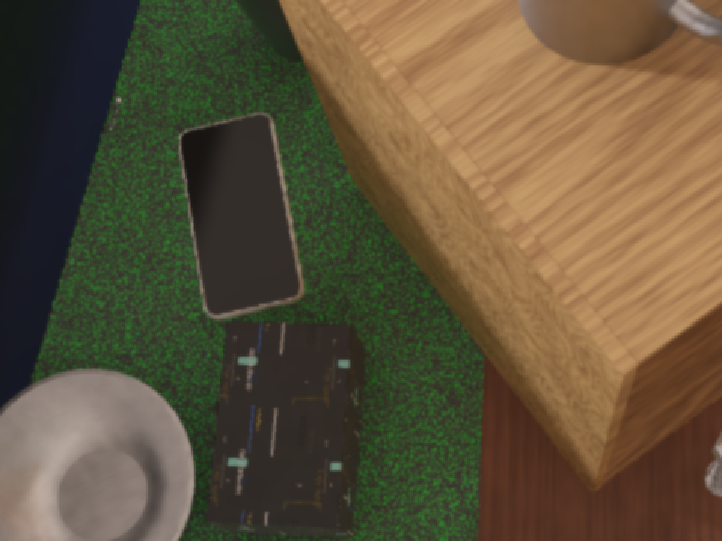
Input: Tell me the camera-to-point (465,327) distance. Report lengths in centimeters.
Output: 78.4 cm
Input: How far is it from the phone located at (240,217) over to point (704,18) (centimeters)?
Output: 43.6 cm
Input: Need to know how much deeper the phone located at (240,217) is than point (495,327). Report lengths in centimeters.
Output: 16.6 cm
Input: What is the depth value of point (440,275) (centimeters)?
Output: 72.3 cm
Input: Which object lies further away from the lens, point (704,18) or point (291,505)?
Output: point (291,505)
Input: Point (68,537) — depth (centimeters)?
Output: 77.4 cm
